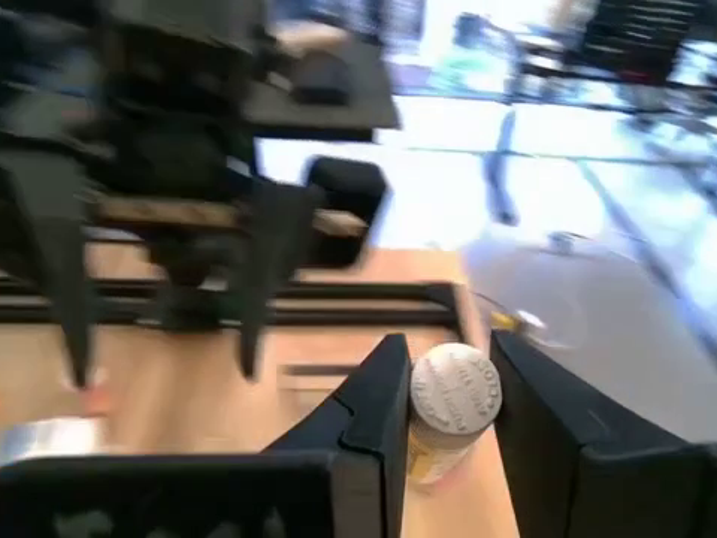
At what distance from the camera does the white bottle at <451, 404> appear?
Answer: 8 cm
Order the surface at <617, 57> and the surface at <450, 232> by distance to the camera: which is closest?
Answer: The surface at <617, 57>
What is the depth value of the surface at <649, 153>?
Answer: 314 cm
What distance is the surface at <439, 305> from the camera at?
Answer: 72 cm
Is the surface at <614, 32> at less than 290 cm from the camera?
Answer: Yes
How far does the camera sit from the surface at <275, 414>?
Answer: 59 cm
